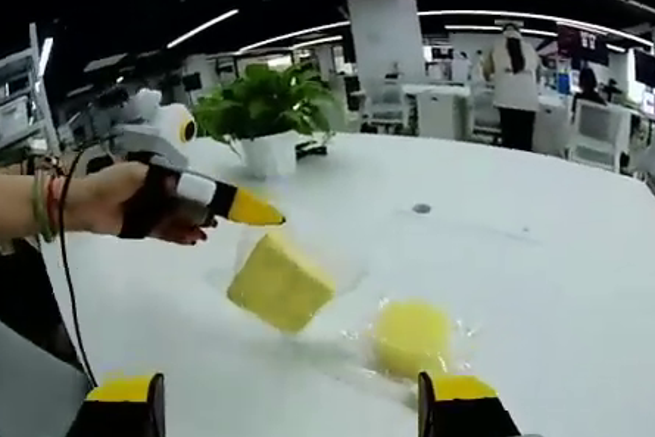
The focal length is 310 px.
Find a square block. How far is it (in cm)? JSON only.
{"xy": [278, 281], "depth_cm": 29.4}
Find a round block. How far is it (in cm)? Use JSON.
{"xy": [411, 334], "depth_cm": 27.8}
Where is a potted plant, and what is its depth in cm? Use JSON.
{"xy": [264, 114], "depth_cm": 73.3}
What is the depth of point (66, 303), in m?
0.494
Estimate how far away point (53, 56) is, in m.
3.612
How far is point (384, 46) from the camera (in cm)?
463.2
